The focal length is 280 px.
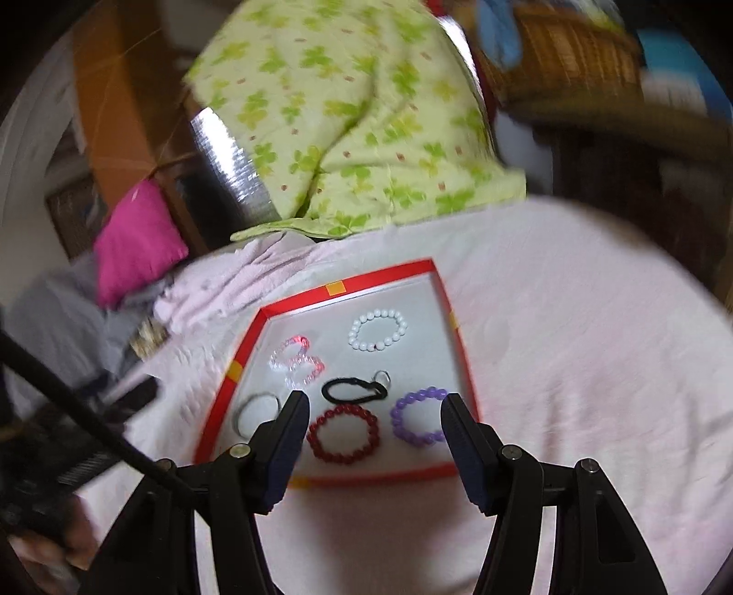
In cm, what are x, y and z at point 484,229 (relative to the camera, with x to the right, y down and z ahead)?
(20.1, -16.6, 45.7)

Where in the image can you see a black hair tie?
(354, 390)

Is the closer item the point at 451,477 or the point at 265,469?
the point at 265,469

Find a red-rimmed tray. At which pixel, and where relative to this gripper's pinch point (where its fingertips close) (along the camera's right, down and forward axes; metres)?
[451,321], offset (0.079, -0.038, 0.143)

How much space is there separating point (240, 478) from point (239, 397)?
0.894 ft

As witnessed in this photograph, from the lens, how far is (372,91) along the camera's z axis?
63.7cm

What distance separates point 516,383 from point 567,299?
0.14 m

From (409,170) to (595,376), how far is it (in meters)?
0.68

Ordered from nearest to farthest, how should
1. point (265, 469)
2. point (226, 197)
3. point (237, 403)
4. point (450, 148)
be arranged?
1. point (265, 469)
2. point (237, 403)
3. point (450, 148)
4. point (226, 197)

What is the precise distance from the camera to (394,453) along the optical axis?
201 mm

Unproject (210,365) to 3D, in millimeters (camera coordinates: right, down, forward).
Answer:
(-249, 67, 383)

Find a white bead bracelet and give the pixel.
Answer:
(378, 330)

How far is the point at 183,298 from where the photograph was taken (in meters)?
0.60

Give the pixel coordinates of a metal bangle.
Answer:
(255,414)

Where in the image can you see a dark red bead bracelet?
(344, 434)

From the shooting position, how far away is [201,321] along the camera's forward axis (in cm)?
57.7

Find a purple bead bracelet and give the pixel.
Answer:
(420, 415)

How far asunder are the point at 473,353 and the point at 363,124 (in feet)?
2.55

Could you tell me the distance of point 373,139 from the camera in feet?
2.30

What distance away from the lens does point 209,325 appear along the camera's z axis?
545 mm

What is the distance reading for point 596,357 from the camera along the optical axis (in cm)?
20.2

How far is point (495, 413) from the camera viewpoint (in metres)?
0.20
